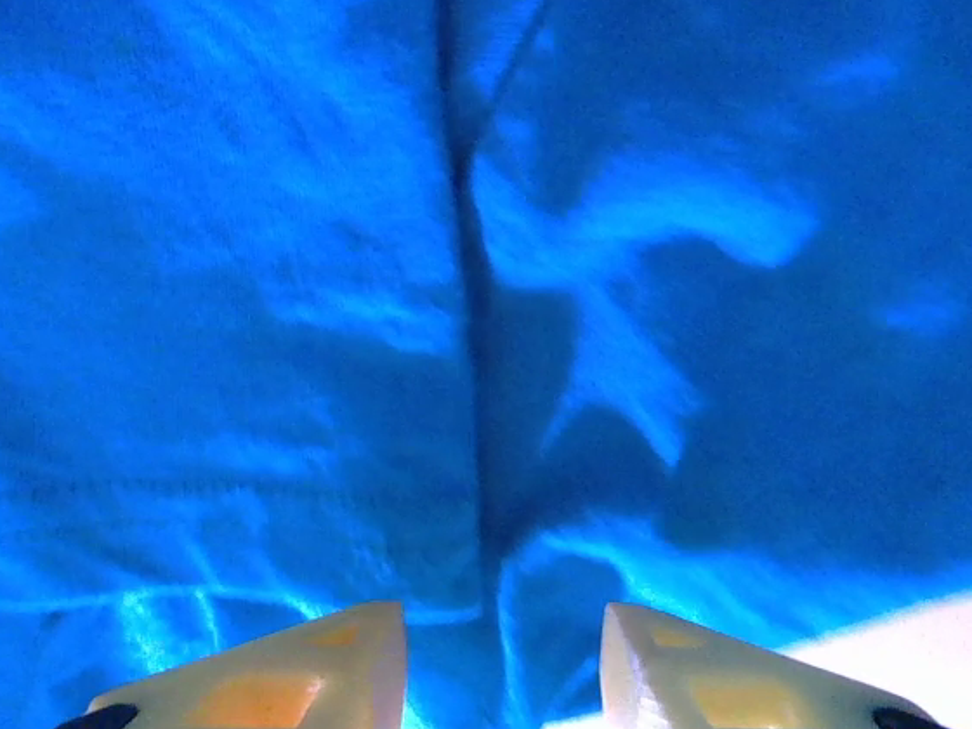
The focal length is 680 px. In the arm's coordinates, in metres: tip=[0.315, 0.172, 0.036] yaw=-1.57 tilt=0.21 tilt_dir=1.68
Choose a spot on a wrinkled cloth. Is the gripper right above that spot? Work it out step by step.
Wrinkled cloth: at (507, 304)
Going straight down, the gripper lands at: (522, 569)
Offset right in the picture ≈ -0.004 m
Offset up in the picture ≈ 0.042 m
Picture right, in the arm's axes = (cos(yaw), sin(yaw)) = (cos(-1.57), sin(-1.57)) = (0.001, -1.000)
Picture up, in the arm's axes = (-sin(yaw), cos(yaw)) = (1.000, 0.001)
Move = offset right · picture right + offset up · picture up = -0.004 · (0.001, -1.000) + 0.042 · (1.000, 0.001) = (0.042, 0.004) m
Target = tip + move = (0.315, 0.172) + (0.042, 0.004) = (0.357, 0.176) m
Distance to move = √(0.042² + 0.004²) = 0.042 m
Lined up (within 0.02 m)? 0.042 ≥ 0.02, so no
